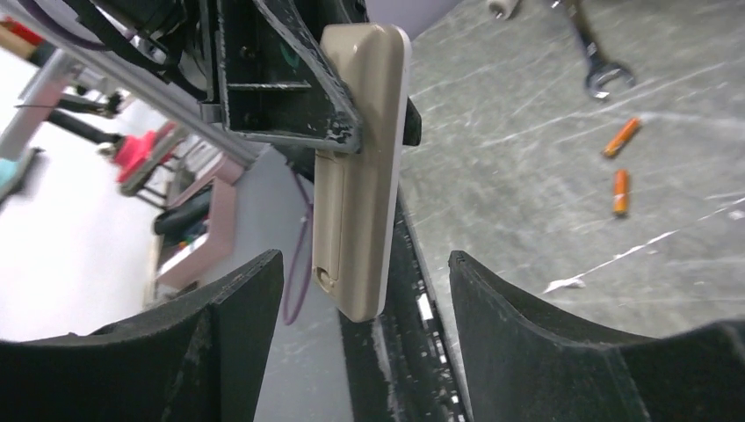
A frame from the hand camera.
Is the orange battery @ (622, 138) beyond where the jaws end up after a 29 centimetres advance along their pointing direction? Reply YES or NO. NO
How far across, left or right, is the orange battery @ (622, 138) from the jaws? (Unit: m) Something like 0.235 metres to the right.
